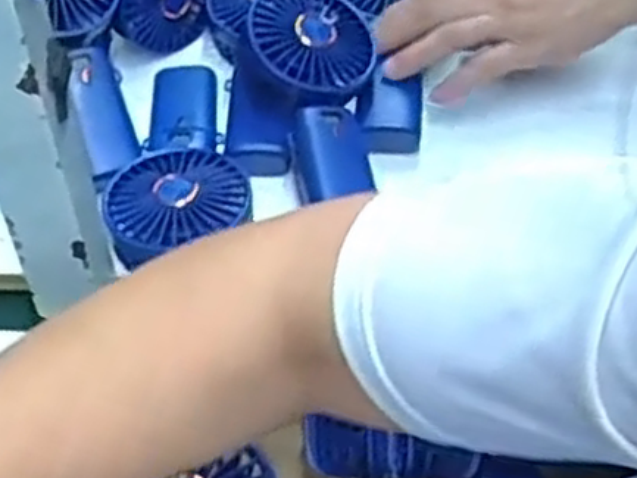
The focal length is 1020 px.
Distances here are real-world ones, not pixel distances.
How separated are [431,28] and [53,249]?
0.936 ft

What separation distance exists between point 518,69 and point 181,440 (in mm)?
364

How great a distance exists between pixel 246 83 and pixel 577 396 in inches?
15.29

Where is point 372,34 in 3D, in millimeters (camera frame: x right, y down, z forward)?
(35, -134, 667)

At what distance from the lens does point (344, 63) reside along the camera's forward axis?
654 millimetres

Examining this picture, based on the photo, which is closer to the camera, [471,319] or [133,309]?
[471,319]

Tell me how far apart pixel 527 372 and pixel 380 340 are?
0.056 meters

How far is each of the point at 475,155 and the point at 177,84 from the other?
20.3 cm

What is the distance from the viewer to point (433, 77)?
67.0 cm

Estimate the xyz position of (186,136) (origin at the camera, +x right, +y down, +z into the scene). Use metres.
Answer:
(-0.083, -0.065, 0.636)

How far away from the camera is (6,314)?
0.596 metres

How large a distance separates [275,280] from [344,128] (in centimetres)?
26.7

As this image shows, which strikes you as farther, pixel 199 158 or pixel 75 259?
pixel 199 158

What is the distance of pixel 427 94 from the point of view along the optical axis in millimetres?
676

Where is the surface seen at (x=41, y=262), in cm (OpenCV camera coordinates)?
(-14.7, 1.2, 53.8)

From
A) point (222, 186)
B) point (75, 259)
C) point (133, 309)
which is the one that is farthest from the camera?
point (222, 186)

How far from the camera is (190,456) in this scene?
423 millimetres

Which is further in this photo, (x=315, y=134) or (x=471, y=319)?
(x=315, y=134)

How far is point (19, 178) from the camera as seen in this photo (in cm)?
48.8

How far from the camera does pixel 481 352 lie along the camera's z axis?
32.8 cm

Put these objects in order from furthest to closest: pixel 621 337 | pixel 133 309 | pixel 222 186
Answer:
pixel 222 186 > pixel 133 309 > pixel 621 337

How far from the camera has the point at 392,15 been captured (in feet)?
2.192

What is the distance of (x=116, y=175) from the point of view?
628 millimetres
